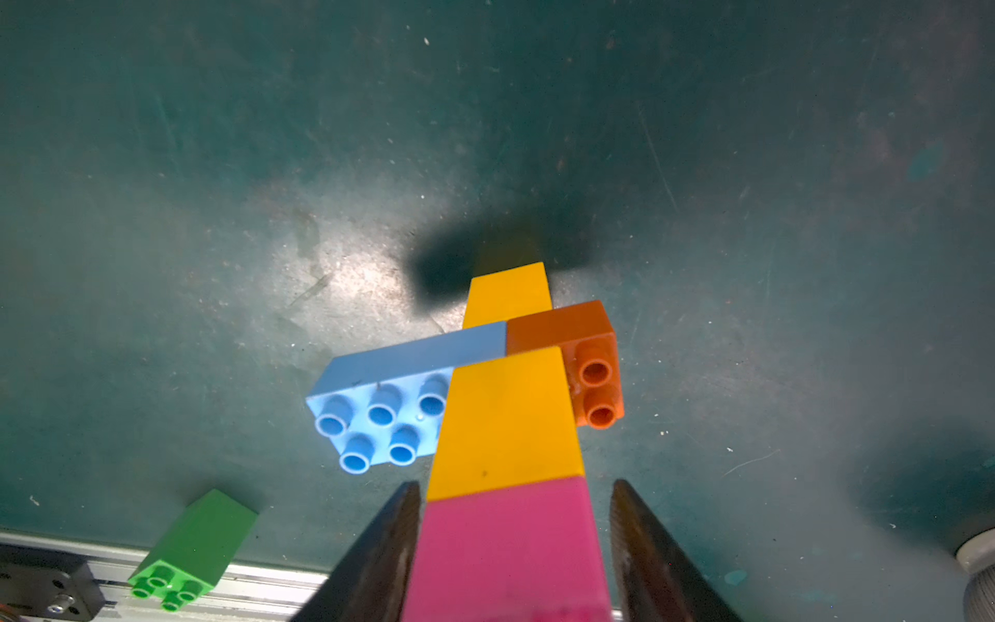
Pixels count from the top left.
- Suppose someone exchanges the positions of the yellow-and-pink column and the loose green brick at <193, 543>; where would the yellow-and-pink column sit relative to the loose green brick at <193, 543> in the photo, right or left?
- Left
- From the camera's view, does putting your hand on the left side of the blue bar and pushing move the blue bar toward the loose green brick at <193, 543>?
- No
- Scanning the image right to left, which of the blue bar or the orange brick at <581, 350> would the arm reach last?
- The blue bar
